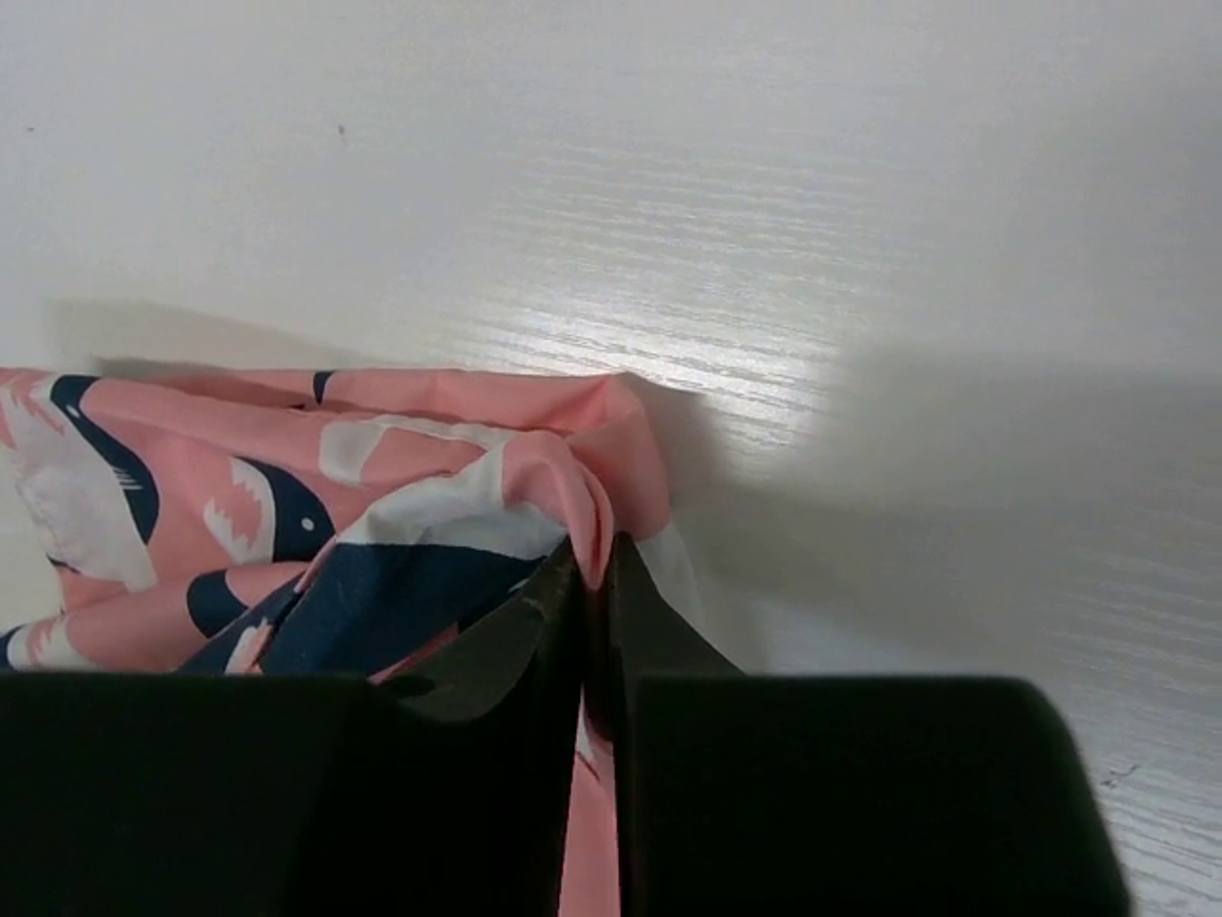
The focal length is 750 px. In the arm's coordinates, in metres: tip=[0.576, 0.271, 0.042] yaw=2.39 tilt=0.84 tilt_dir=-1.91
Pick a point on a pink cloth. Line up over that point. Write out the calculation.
Pink cloth: at (594, 488)
Where the gripper would land: (637, 530)
Offset right in the image ≈ 0.001 m
Offset up in the image ≈ 0.013 m
Image right, in the arm's axes = (cos(yaw), sin(yaw)) = (cos(2.39), sin(2.39)) = (-0.731, 0.683)
Image up, in the arm's axes = (-sin(yaw), cos(yaw)) = (-0.683, -0.731)
Move = offset right × image right + offset up × image up = 0.001 × (-0.731, 0.683) + 0.013 × (-0.683, -0.731) = (-0.010, -0.009) m
Target = tip + move = (0.576, 0.271) + (-0.010, -0.009) = (0.566, 0.262) m
Distance to move = √((-0.010)² + (-0.009)²) = 0.013 m
Already lined up (within 0.02 m)? 0.013 < 0.02, so yes
